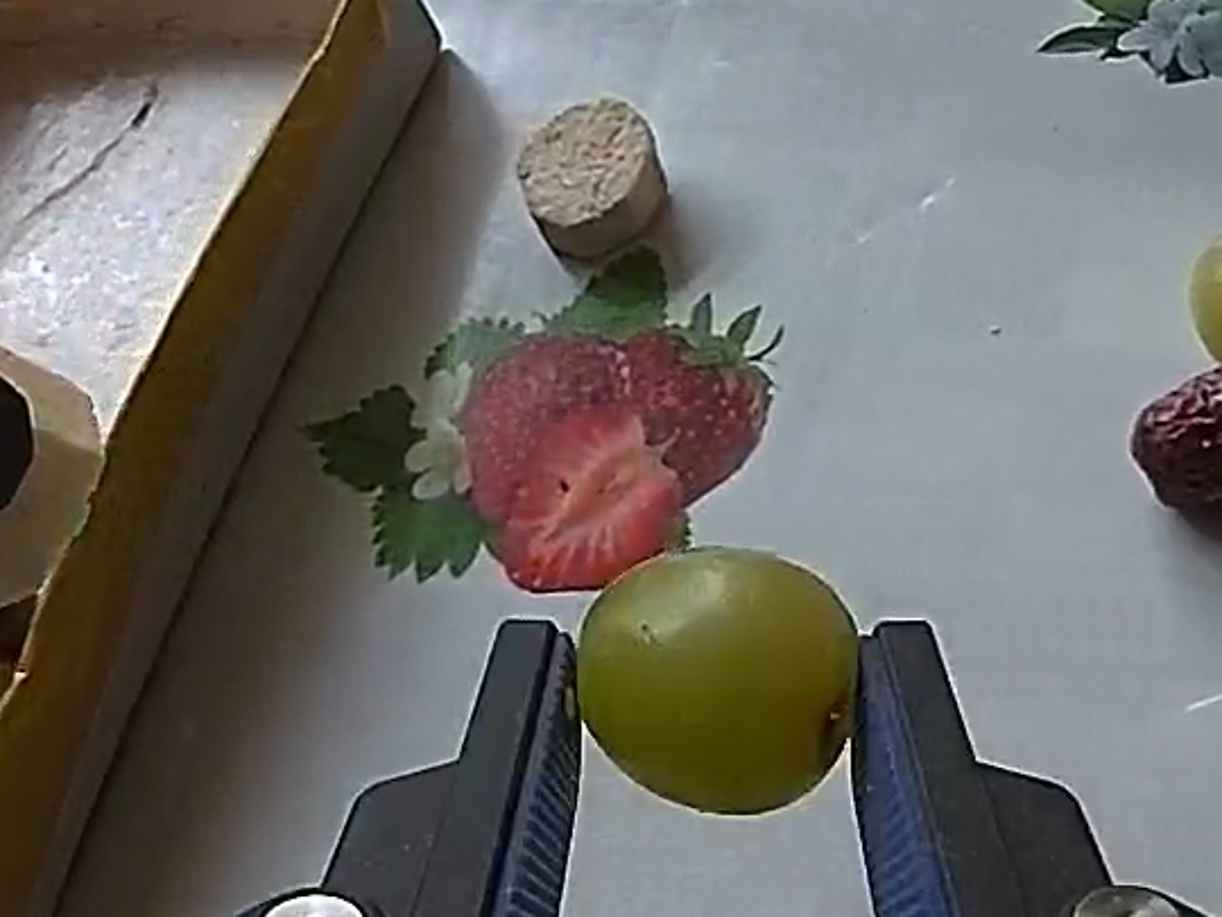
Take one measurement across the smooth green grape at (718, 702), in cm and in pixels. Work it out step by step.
Real size ≈ 2.3 cm
Edges: (718, 549), (718, 816)
Size in the image = 816 - 549 = 267 px
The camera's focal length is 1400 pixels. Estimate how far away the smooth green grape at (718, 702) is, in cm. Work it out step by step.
Depth = focal length · real size / size in the image = 1400 · 2.3 / 267 = 12.1 cm
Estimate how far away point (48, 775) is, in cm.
22.5
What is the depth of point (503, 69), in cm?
32.4
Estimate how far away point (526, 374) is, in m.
0.276
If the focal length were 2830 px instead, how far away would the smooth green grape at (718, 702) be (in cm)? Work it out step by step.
Depth = focal length · real size / size in the image = 2830 · 2.3 / 267 = 24.4 cm
